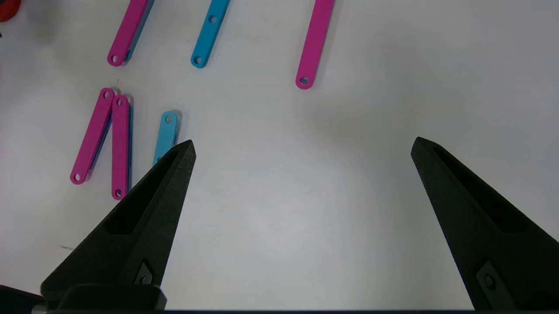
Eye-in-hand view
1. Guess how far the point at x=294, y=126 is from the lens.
32.1 cm.
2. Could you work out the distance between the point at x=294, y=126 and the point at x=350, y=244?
14.4 cm.
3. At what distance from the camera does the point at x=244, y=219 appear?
33.1 cm.
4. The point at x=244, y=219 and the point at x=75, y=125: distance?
25.6 cm.
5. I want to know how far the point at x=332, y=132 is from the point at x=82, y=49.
33.7 cm.
